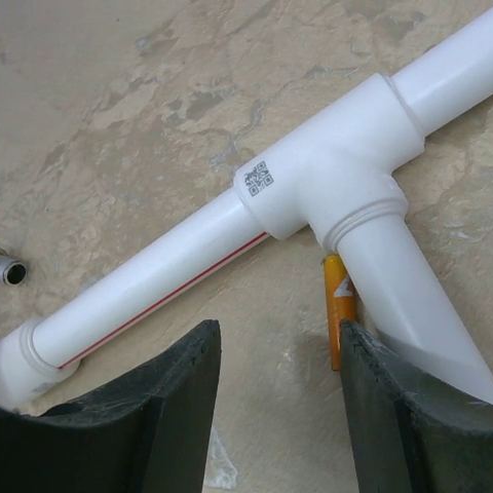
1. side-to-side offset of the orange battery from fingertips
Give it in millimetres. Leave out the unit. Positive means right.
22
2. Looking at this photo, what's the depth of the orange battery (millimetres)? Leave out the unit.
165
